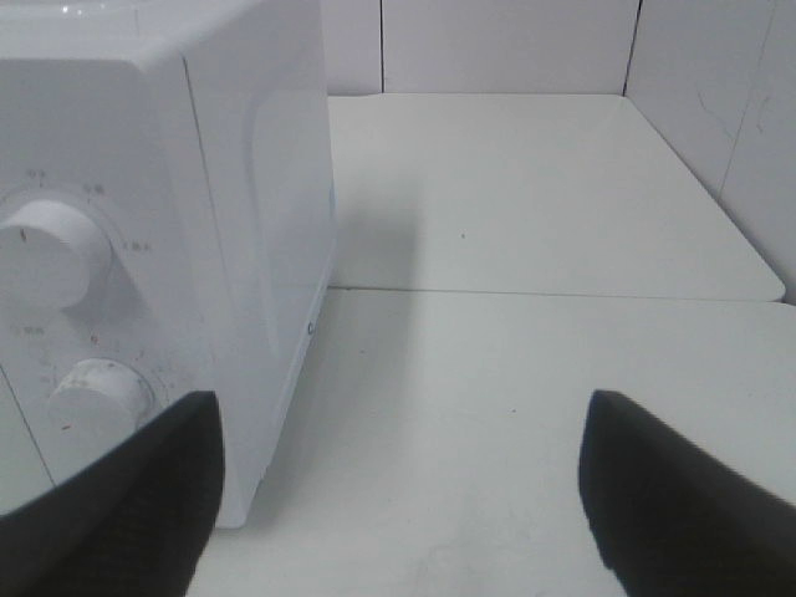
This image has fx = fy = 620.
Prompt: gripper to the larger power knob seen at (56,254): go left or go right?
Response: left

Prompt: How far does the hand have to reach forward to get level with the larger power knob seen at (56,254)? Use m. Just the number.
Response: 0.105

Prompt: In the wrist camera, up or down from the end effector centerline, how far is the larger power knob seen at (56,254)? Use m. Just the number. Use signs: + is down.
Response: -0.002

